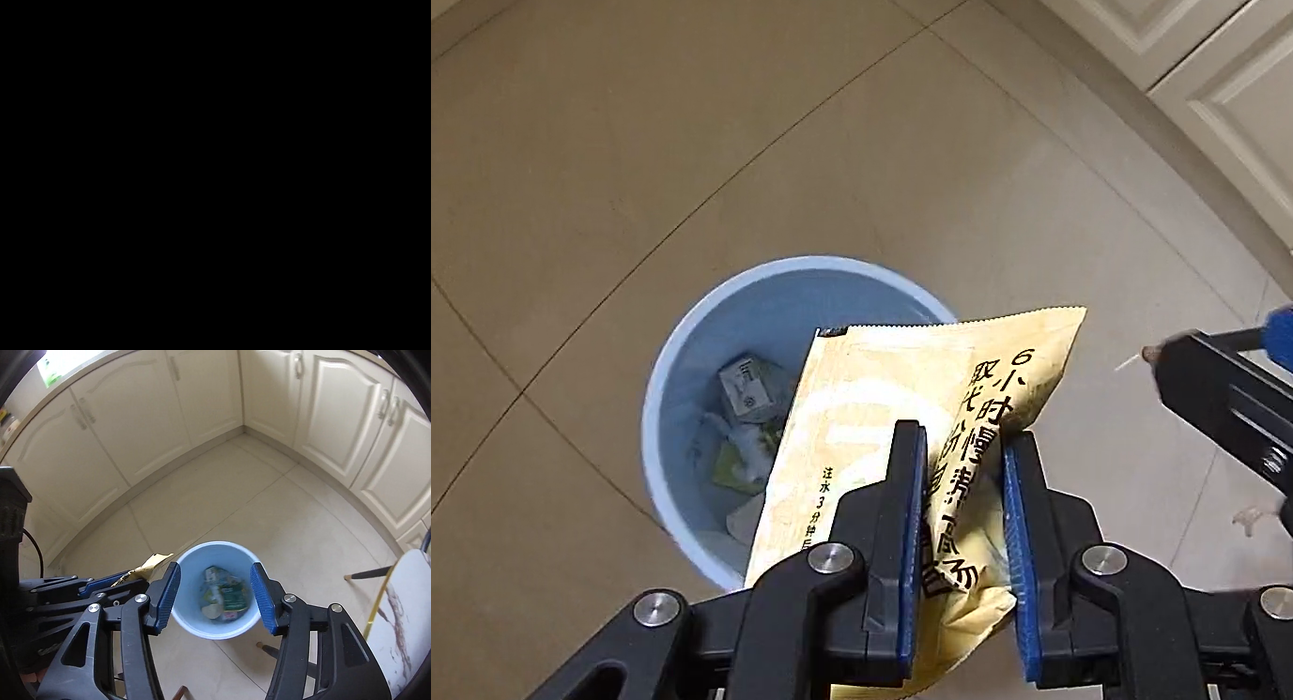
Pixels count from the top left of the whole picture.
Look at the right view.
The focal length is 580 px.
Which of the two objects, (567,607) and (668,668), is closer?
(668,668)

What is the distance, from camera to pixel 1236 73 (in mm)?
758

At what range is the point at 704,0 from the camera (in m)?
0.85

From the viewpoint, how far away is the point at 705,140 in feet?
2.60

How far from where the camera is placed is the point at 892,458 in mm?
110

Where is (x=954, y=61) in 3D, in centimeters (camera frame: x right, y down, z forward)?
(14.9, -50.1, 96.0)

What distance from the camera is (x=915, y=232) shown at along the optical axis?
846 millimetres

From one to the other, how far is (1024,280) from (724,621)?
2.796ft

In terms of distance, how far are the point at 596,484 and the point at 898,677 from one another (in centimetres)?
66.0

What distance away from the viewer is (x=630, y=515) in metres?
0.64

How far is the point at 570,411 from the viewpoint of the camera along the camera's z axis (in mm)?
651

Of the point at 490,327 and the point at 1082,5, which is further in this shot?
the point at 1082,5

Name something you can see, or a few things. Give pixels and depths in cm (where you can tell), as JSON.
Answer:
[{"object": "yellow food packet", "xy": [931, 391], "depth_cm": 13.1}, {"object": "light blue trash bin", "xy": [676, 391]}]

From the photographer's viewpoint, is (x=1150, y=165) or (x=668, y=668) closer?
(x=668, y=668)

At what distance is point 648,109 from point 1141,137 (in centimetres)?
88.5

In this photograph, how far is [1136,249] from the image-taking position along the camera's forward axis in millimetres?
953

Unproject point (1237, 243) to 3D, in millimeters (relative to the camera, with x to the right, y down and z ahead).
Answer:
(760, -210, 1050)

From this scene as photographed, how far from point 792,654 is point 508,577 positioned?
68.7 cm
